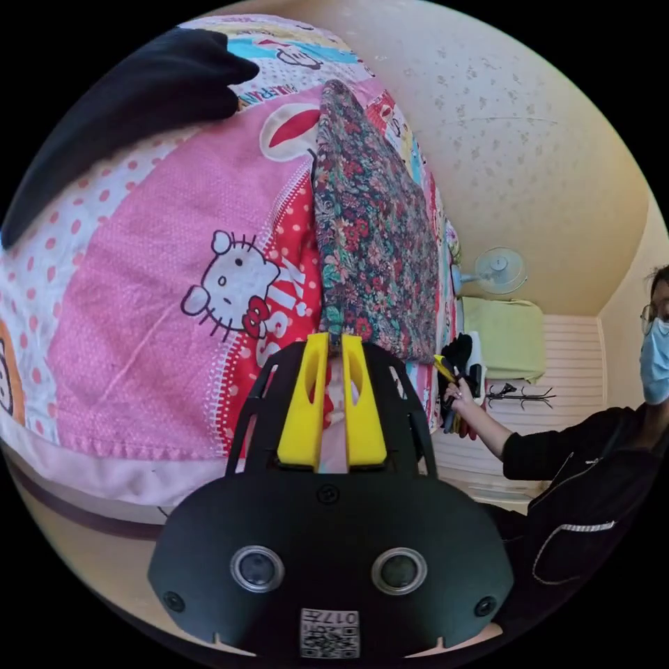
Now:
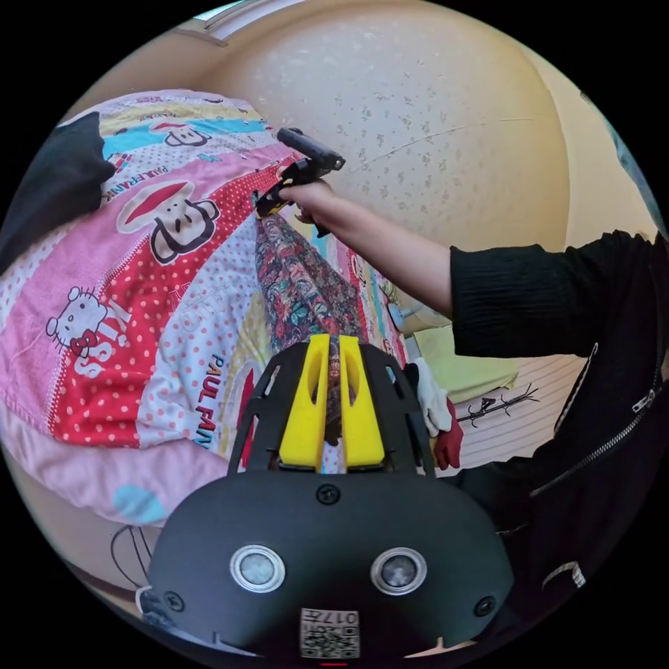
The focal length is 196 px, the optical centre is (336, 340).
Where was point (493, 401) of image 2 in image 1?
[514, 389]
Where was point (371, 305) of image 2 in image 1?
[442, 265]
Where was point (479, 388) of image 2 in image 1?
[509, 372]
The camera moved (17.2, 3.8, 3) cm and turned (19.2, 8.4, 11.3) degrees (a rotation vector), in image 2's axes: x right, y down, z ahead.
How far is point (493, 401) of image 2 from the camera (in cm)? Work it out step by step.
Same point in image 1: (514, 389)
Lens distortion: too large to triangulate
Depth ≈ 156.8 cm
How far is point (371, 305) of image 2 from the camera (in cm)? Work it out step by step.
Same point in image 1: (442, 265)
Lens distortion: too large to triangulate
Depth ≈ 103.1 cm
